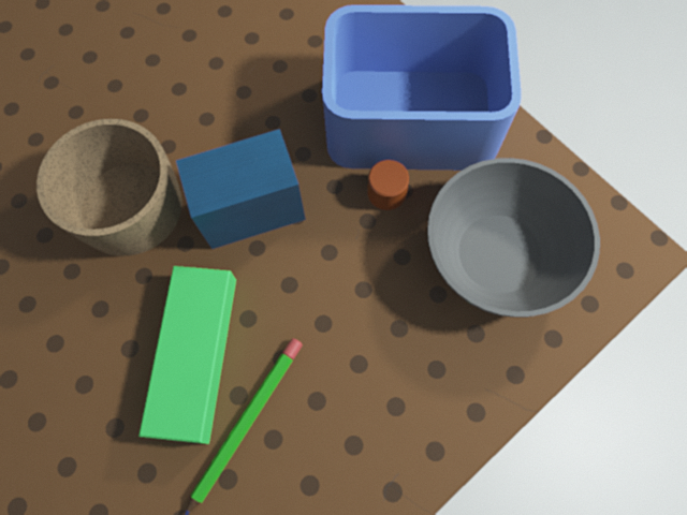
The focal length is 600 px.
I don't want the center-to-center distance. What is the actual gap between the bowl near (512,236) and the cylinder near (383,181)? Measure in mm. about 25 millimetres
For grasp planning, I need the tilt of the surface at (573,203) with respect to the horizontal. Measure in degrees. about 76 deg
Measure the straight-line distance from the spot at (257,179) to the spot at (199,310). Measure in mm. about 87 millimetres
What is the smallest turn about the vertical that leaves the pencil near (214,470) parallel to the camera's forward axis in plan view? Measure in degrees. about 35 deg
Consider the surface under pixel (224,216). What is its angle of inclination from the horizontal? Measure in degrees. about 90 deg
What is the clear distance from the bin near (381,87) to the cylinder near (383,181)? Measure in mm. about 5 millimetres
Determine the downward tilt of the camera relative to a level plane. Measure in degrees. about 71 deg
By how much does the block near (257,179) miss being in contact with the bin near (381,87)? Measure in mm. about 31 millimetres
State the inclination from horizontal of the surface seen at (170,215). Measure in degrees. about 84 deg
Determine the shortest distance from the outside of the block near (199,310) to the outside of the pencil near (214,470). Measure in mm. about 8 millimetres
